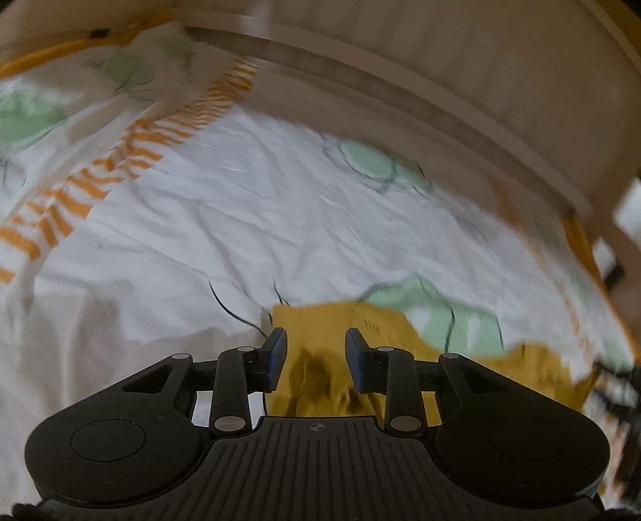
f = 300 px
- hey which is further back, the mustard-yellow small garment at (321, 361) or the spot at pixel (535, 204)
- The spot at pixel (535, 204).
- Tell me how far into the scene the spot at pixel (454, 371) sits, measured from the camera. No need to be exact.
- About 0.08 m.
